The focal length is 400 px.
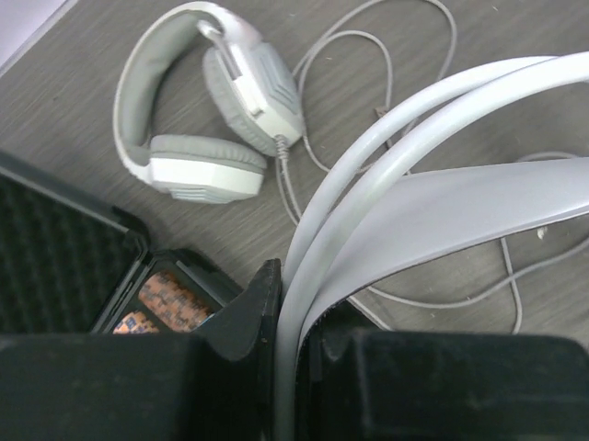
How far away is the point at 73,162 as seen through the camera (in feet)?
1.60

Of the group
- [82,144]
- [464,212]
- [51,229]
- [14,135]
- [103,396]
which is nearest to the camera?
[103,396]

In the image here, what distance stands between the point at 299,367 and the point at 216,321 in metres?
0.02

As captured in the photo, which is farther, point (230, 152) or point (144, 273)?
point (144, 273)

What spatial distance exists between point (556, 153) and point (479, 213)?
30.3 cm

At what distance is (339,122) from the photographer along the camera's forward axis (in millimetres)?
390

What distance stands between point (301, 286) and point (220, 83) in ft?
0.89

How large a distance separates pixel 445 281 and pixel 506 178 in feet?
0.92

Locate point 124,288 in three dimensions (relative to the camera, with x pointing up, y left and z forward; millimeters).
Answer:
(-67, 169, 395)

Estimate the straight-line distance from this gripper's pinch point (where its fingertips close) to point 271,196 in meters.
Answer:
0.27

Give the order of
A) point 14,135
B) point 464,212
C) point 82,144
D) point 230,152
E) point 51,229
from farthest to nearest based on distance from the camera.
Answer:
point 14,135
point 82,144
point 51,229
point 230,152
point 464,212

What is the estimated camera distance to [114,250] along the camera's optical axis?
0.40 m

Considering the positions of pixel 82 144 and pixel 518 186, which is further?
pixel 82 144

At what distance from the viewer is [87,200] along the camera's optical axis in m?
0.38

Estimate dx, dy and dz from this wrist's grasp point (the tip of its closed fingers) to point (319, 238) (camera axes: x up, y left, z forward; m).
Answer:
(0.015, -0.007, -0.058)

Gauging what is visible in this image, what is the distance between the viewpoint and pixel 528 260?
33.8cm

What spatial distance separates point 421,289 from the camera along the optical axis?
0.36 metres

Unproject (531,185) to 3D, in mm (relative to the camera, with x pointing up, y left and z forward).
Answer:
(8, -57, 94)

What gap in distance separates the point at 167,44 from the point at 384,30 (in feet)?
0.71

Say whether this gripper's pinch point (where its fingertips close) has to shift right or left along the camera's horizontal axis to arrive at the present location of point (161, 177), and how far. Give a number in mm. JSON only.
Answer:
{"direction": "left", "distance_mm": 113}

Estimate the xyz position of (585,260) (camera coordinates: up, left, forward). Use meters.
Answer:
(-0.033, -0.243, 0.325)

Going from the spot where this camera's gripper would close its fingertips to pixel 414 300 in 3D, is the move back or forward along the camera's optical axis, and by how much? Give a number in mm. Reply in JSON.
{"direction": "forward", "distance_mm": 216}

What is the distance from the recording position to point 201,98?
437 mm

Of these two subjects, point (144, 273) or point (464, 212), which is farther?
point (144, 273)

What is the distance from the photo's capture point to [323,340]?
0.255ft

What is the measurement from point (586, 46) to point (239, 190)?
0.32 m

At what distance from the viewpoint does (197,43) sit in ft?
1.44
